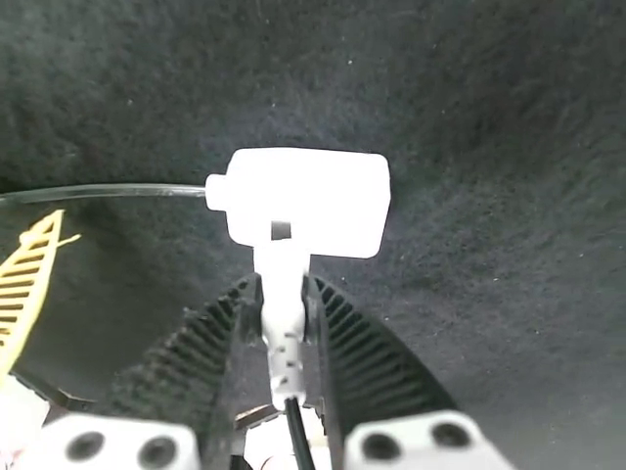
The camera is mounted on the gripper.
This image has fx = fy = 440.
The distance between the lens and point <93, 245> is 6.6 inches.
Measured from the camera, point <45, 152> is 5.5 inches away.
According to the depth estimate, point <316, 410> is 10.1 inches from the camera.
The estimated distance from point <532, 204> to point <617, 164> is 1.0 inches.
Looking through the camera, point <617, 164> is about 5.4 inches away.
